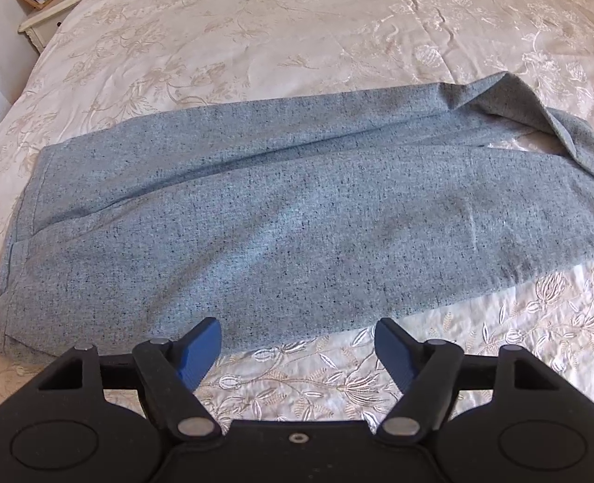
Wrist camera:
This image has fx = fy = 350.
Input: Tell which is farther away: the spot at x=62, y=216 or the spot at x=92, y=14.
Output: the spot at x=92, y=14
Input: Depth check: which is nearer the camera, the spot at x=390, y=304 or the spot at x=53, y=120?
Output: the spot at x=390, y=304
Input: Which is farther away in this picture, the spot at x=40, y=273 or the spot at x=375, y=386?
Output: the spot at x=40, y=273
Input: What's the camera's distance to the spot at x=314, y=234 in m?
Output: 0.346m
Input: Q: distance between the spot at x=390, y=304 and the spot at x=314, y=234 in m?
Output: 0.102m
